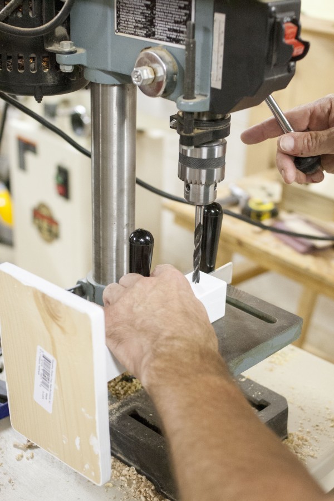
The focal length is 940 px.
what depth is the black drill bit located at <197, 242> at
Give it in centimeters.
101.1 cm
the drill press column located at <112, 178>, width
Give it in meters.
0.046 m
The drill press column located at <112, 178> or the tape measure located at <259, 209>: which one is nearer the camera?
the drill press column
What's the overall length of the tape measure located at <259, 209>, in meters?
0.077 m
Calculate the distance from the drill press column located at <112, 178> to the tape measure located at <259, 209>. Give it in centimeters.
100.3 cm
